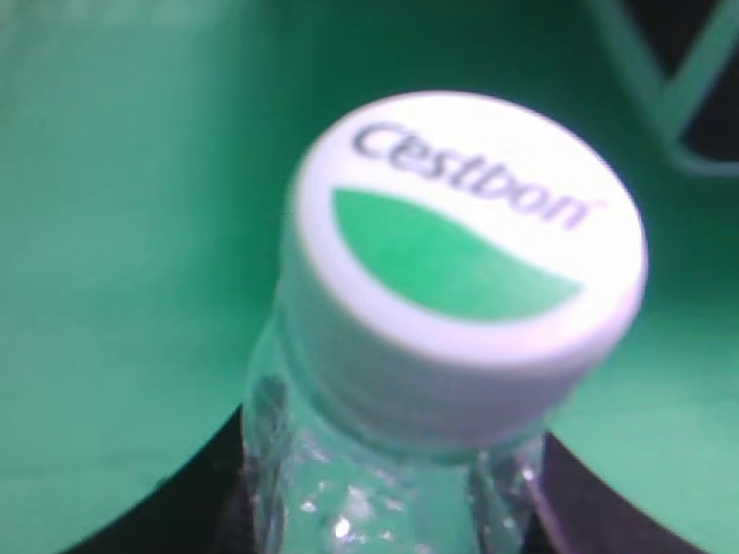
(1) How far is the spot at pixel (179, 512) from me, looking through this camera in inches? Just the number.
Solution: 2.9
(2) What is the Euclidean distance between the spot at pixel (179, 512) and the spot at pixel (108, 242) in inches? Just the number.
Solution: 11.8
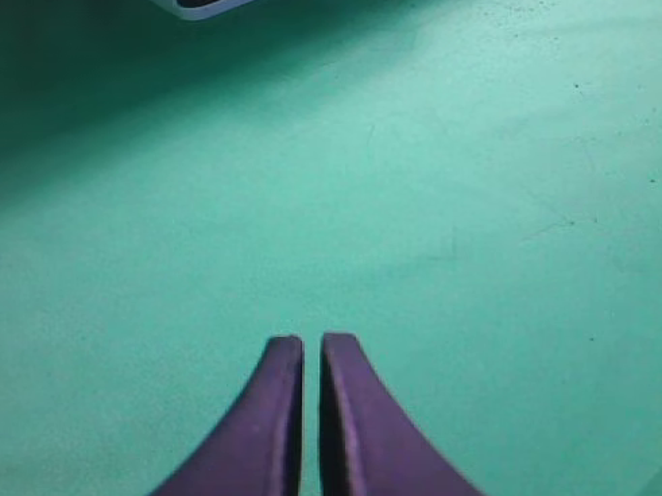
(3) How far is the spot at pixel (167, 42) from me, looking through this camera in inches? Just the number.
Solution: 21.3
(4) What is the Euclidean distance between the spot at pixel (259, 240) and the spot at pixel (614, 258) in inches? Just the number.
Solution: 7.1
